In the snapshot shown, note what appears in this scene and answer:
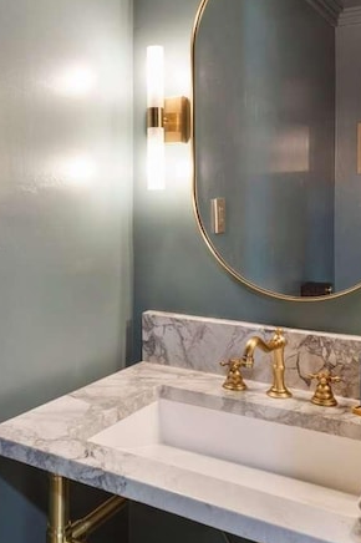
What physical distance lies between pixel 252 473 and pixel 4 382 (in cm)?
55

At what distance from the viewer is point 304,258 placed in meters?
1.32

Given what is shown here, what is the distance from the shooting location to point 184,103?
1.43 meters

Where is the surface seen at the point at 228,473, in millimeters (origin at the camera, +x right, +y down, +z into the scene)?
(93, 415, 1195)

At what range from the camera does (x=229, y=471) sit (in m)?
1.20

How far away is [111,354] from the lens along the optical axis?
4.90ft

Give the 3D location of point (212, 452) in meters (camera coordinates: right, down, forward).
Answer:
(0.06, 0.39, 1.26)

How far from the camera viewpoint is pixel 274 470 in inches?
47.3

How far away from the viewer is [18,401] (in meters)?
1.18

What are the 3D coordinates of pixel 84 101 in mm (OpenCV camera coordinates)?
(-242, -424, 1312)

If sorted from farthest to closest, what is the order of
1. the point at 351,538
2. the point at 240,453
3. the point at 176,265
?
the point at 176,265 > the point at 240,453 > the point at 351,538

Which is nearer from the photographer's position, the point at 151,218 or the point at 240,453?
the point at 240,453

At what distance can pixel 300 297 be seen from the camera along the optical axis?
1.33 m

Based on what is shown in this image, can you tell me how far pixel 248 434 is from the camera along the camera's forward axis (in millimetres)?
1221

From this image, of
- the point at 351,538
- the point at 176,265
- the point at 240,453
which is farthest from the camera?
the point at 176,265

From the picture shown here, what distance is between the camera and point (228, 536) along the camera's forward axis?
4.56 ft

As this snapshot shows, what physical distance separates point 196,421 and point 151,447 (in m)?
0.12

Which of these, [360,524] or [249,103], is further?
[249,103]

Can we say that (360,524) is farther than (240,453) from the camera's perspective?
No

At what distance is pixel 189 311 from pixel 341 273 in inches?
16.0

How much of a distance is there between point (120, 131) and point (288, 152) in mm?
455

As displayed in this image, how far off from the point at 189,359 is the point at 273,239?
0.38 meters

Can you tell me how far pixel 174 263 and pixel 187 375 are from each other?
0.97 feet
